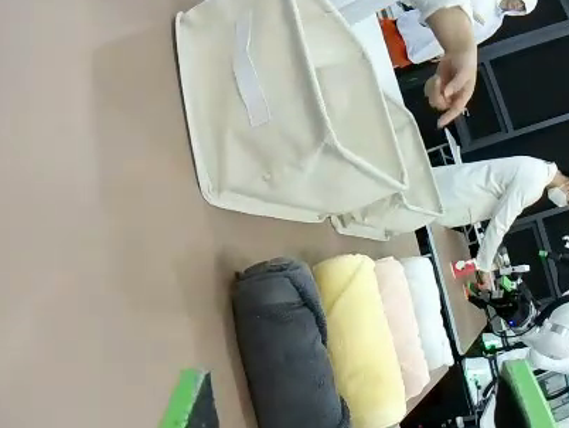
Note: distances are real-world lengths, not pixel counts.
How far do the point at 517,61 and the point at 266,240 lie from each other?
4.42 metres

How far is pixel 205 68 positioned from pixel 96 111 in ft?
0.48

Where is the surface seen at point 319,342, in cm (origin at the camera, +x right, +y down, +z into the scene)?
(2.9, 11.1, 43.8)

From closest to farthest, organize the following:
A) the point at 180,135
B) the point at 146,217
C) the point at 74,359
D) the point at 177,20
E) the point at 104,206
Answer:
the point at 74,359
the point at 104,206
the point at 146,217
the point at 180,135
the point at 177,20

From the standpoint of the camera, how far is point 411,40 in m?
3.12

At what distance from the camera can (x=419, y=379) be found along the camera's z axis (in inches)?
28.12

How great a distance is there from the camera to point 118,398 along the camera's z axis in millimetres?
307

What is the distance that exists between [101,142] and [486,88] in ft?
14.89

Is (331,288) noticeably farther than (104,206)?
Yes

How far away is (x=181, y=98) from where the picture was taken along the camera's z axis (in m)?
0.49

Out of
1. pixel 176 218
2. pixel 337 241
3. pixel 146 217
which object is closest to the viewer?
pixel 146 217

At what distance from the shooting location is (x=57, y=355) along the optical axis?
27.8 centimetres

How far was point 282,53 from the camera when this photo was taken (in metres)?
0.45

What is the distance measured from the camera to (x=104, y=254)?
1.121 ft

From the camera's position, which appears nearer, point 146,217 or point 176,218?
point 146,217

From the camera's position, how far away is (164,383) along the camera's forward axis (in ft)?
1.15

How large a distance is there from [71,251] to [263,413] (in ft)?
0.70

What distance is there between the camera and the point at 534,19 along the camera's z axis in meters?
4.03

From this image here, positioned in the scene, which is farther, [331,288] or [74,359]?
[331,288]

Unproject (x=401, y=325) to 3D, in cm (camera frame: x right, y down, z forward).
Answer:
(16.8, 16.2, 72.1)

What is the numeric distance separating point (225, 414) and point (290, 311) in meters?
0.10

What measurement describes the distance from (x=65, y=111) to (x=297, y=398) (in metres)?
0.29

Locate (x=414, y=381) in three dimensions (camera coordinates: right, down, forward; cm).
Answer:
(18.6, 24.6, 70.7)
